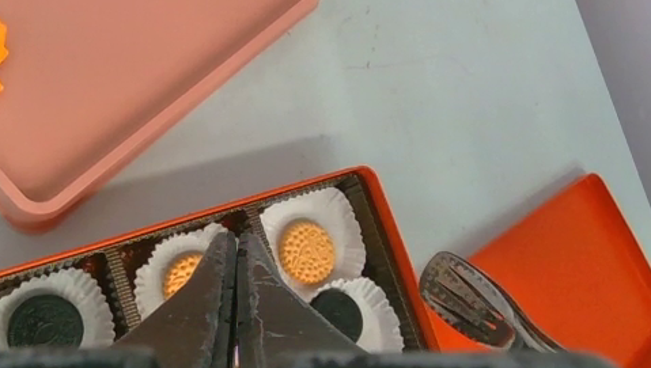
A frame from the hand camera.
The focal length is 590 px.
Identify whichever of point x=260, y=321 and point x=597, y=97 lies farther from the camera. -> point x=597, y=97
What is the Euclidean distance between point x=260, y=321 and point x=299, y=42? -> 467 millimetres
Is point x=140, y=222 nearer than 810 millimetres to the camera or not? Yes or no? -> yes
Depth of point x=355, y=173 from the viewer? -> 465 millimetres
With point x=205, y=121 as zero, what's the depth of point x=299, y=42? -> 71 millimetres
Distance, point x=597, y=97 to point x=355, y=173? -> 432 millimetres
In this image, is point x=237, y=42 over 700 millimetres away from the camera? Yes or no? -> no
